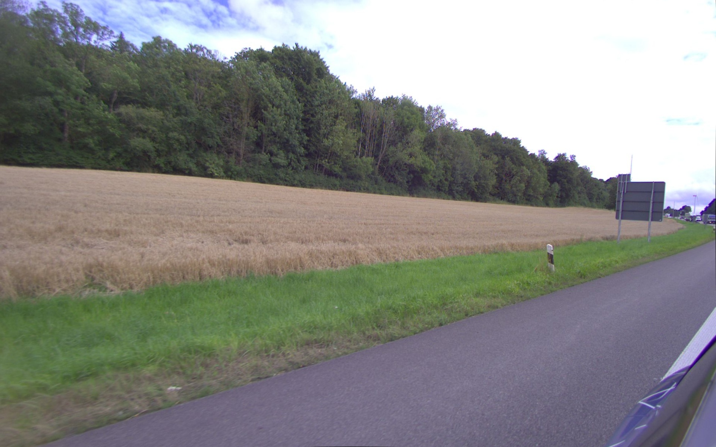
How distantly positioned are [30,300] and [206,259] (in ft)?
10.5

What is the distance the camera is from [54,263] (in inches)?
270

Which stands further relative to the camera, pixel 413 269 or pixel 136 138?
pixel 136 138

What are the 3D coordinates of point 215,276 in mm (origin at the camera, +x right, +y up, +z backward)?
(-3121, -1250, -8384)

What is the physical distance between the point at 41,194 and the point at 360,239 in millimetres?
14460

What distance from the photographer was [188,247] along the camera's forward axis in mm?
9503

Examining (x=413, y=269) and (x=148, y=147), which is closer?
(x=413, y=269)

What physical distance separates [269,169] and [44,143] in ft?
98.6

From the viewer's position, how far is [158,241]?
10.4 meters

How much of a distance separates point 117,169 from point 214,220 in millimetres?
42934

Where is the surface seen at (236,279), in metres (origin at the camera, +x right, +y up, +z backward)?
(-2.61, -1.30, -8.27)

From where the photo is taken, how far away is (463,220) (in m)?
30.4

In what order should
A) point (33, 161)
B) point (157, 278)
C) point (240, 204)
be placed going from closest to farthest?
point (157, 278), point (240, 204), point (33, 161)

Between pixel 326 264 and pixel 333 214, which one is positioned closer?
pixel 326 264

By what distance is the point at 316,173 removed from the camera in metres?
74.6

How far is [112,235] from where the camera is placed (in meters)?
10.7

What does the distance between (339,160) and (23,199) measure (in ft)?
211

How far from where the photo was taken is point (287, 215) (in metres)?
19.9

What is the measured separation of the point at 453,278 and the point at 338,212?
16615mm

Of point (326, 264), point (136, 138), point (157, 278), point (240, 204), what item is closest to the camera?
point (157, 278)

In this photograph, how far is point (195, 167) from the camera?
53618mm

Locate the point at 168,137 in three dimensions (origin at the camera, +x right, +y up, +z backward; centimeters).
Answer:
(-2680, 1141, -5368)

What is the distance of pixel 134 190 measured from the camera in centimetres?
2459
